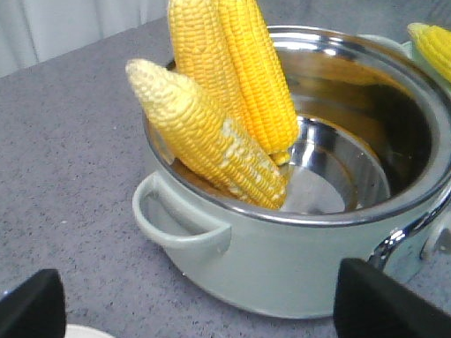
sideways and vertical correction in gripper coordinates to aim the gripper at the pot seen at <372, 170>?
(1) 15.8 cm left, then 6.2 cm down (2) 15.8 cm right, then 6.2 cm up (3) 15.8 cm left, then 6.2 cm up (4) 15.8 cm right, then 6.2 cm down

4

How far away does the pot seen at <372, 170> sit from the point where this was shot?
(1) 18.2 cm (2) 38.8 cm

2

